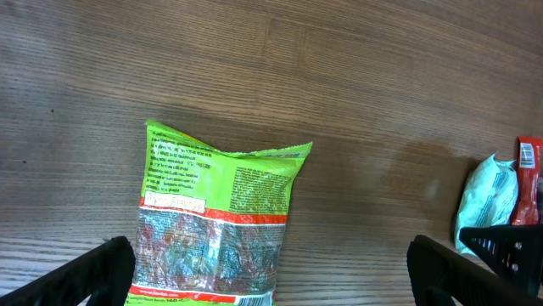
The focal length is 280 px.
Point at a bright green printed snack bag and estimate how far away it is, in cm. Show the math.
Position in the image: (215, 192)
Edges: (139, 212), (284, 229)
Apparent size = sqrt((284 - 139)**2 + (229 - 212)**2) = 146 px
True size ~ 12.7 cm
Depth = focal length * true size / apparent size = 280 * 12.7 / 146 = 24.4 cm
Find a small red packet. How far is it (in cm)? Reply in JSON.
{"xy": [524, 217], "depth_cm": 36.1}
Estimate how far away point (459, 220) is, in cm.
32.7
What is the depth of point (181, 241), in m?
0.23
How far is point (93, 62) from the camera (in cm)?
22.4
